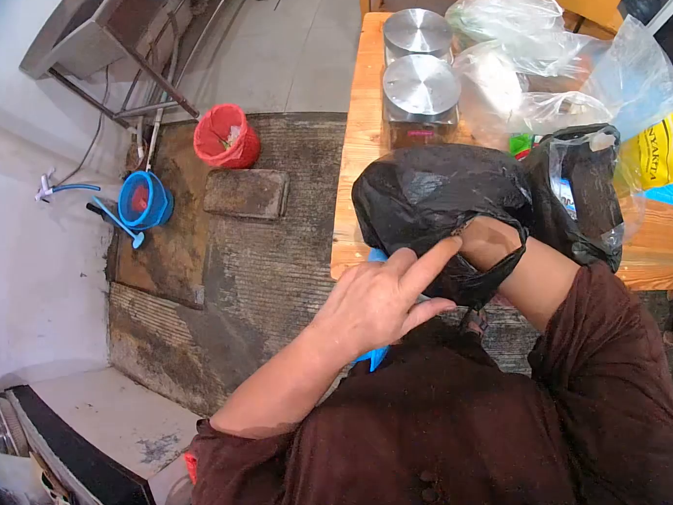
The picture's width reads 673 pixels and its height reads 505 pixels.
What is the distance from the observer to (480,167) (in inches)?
11.36

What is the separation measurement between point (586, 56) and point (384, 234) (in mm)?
477

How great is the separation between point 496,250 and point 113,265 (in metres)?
1.840

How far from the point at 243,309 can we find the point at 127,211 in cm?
76.3

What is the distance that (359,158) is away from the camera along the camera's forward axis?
1.634 feet

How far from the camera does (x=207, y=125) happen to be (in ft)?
3.647

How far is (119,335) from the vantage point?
1290mm

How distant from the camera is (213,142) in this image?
1.153 metres

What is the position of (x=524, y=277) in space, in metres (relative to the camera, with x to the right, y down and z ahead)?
(0.172, 0.025, 0.238)

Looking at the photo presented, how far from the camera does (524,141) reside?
0.412 metres

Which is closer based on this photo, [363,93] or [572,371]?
[572,371]

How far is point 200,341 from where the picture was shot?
4.131 feet

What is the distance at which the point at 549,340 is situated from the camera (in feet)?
0.714

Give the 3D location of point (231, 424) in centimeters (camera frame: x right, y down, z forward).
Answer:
(-12.8, 19.6, 28.9)

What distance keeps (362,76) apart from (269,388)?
54.6 cm

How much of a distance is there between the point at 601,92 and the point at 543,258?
35.4 centimetres

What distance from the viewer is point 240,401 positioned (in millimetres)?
293

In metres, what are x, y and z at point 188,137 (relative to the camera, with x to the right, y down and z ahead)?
(-0.808, -0.589, 1.375)

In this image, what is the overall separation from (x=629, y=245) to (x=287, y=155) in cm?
126.6
